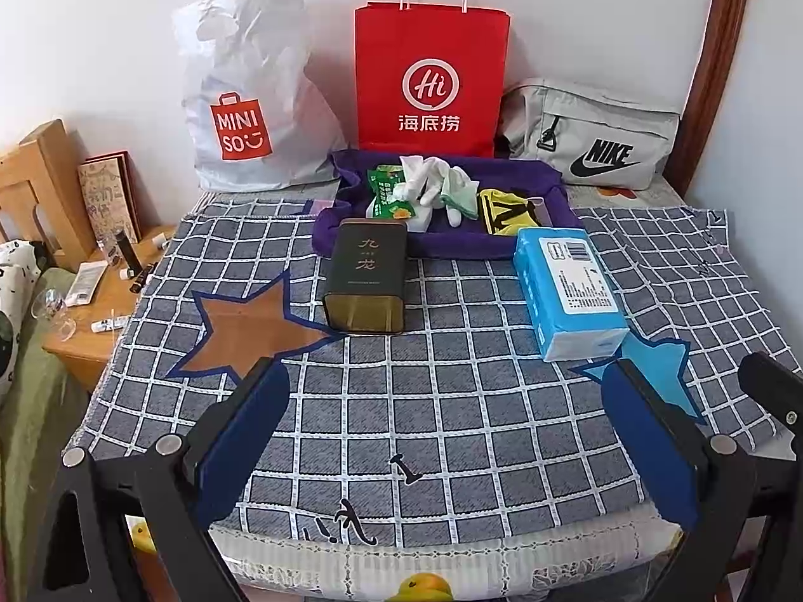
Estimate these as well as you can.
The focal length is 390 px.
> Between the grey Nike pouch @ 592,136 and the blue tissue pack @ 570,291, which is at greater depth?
the grey Nike pouch
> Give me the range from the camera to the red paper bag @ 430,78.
21.4 inches
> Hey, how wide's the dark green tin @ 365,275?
3.0 inches
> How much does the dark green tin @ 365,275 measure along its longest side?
5.0 inches
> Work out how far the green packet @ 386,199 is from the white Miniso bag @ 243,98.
9.6 inches
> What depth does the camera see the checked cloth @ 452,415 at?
13.2 inches
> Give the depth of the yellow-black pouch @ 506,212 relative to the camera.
21.0 inches
